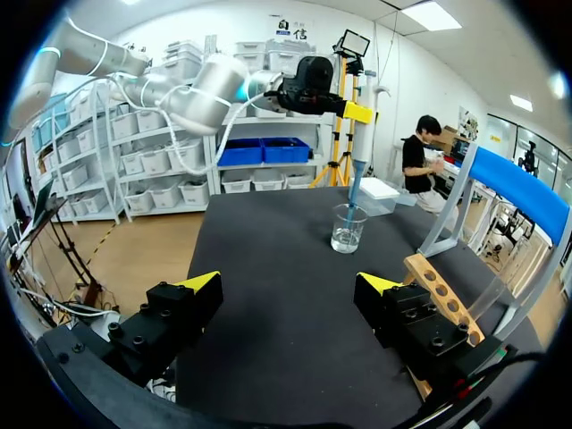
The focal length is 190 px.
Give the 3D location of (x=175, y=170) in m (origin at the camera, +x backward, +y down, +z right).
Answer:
(-1.472, -0.351, -1.043)

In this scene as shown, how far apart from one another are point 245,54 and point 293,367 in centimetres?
193.7

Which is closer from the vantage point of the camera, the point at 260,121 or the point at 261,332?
the point at 261,332

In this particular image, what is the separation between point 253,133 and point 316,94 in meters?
1.987

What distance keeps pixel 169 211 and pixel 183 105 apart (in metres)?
1.817

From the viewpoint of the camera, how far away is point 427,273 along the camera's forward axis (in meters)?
0.199

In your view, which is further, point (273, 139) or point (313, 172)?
point (313, 172)

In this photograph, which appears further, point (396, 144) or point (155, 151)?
point (396, 144)

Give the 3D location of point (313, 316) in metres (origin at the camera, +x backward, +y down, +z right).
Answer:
(-0.241, 0.157, 0.034)

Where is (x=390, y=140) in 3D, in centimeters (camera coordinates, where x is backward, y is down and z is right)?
(-239.0, -100.9, 148.7)

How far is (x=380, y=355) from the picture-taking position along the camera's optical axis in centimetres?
17.4

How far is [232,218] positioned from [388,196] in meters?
0.418

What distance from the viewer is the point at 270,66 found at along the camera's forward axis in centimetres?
132.0

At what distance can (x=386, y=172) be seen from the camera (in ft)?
8.603

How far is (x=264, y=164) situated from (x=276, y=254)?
56.08 inches

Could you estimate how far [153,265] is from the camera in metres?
1.190

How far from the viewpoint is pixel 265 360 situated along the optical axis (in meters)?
0.178

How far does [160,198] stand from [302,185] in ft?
5.075

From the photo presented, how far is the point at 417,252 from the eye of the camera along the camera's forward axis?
1.140 feet

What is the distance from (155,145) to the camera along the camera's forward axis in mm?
1707

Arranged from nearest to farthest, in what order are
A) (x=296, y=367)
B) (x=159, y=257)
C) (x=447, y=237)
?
(x=296, y=367)
(x=447, y=237)
(x=159, y=257)

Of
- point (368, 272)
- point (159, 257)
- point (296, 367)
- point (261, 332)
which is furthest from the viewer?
point (159, 257)

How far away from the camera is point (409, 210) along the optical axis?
525 millimetres
